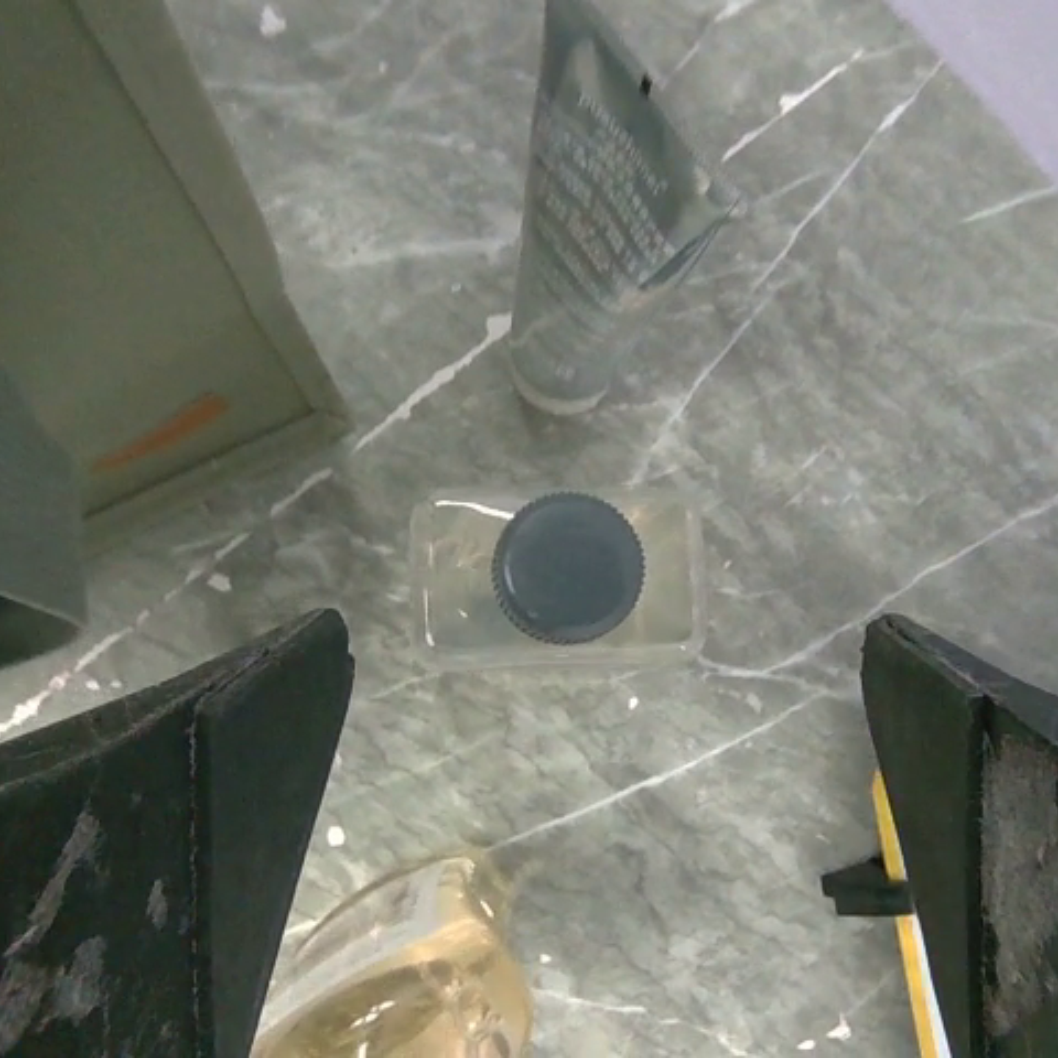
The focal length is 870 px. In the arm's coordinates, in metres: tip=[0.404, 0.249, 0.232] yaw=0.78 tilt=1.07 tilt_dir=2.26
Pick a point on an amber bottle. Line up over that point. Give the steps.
Amber bottle: at (400, 1006)
Where the gripper would land: (587, 635)
Error right in the picture ≈ -0.040 m
Error up in the picture ≈ -0.087 m
Picture right, in the arm's axes = (cos(yaw), sin(yaw)) = (cos(0.78), sin(0.78)) = (0.711, 0.703)
Picture up, in the arm's axes = (-sin(yaw), cos(yaw)) = (-0.703, 0.711)
Move = error right × picture right + error up × picture up = -0.040 × (0.711, 0.703) + (-0.087) × (-0.703, 0.711) = (0.033, -0.090) m
Target = tip + move = (0.404, 0.249) + (0.033, -0.090) = (0.437, 0.159) m
Distance to move = √(0.033² + (-0.090)²) = 0.096 m
Lined up already (within 0.02 m)? 0.096 ≥ 0.02, so no
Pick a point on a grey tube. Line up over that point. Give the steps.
Grey tube: at (598, 186)
Where the gripper would land: (587, 635)
Error right in the picture ≈ 0.004 m
Error up in the picture ≈ 0.126 m
Picture right, in the arm's axes = (cos(yaw), sin(yaw)) = (cos(0.78), sin(0.78)) = (0.711, 0.703)
Picture up, in the arm's axes = (-sin(yaw), cos(yaw)) = (-0.703, 0.711)
Move = error right × picture right + error up × picture up = 0.004 × (0.711, 0.703) + 0.126 × (-0.703, 0.711) = (-0.086, 0.092) m
Target = tip + move = (0.404, 0.249) + (-0.086, 0.092) = (0.318, 0.341) m
Distance to move = √((-0.086)² + 0.092²) = 0.126 m
Lined up already (within 0.02 m)? 0.126 ≥ 0.02, so no
